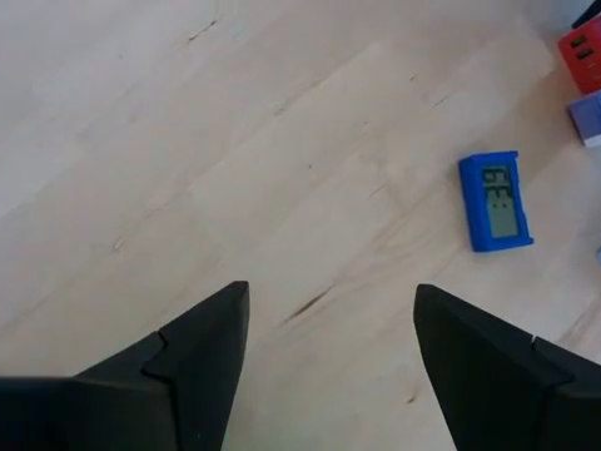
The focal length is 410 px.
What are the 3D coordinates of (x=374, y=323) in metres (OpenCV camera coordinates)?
(0.046, 0.061, 0.251)

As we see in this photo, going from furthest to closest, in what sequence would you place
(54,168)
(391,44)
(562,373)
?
(391,44) > (54,168) > (562,373)

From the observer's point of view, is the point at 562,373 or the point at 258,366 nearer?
the point at 562,373

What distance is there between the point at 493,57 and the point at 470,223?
123 millimetres

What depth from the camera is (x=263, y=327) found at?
234 mm

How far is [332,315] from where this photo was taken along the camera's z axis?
24.5 cm

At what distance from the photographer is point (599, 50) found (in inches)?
11.32

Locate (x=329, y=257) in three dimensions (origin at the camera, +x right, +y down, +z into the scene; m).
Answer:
(0.018, 0.019, 0.247)

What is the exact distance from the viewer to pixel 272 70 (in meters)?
0.249

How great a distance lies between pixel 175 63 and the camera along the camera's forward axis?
0.234 meters

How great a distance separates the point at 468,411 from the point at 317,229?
6.81 inches

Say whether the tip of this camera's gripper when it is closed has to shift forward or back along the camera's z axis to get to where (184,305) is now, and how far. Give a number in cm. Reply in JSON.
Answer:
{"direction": "forward", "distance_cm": 11.4}

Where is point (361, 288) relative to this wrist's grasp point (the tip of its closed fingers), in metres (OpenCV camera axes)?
(0.029, 0.019, 0.141)

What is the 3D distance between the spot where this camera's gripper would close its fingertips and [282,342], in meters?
0.136

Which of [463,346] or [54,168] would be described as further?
[54,168]

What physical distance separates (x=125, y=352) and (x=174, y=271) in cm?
16.3

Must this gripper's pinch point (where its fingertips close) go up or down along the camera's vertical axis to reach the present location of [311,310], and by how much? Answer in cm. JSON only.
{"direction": "down", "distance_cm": 3.0}

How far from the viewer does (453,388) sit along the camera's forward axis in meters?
0.084

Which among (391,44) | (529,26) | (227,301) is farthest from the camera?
(529,26)

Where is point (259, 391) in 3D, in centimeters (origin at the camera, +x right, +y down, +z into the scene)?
(-2.3, 9.5, 23.0)

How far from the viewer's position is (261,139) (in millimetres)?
243

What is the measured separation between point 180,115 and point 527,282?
0.830ft

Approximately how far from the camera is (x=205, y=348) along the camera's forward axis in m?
0.071

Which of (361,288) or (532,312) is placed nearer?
(361,288)

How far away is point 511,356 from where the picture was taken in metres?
0.067

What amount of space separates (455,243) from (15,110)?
27.0 cm

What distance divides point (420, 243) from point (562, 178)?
127mm
